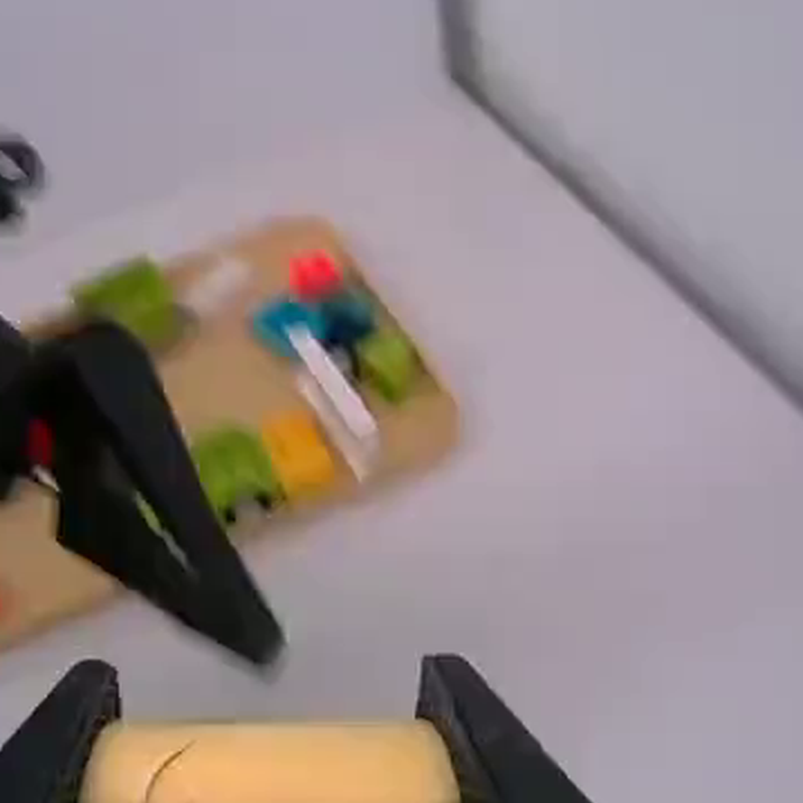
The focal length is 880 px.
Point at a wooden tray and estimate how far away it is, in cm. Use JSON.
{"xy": [218, 375], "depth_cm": 60.8}
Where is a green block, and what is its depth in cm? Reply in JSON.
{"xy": [133, 294], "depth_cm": 63.7}
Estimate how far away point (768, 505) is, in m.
0.455
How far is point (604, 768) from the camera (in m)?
0.386
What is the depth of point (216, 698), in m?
0.451
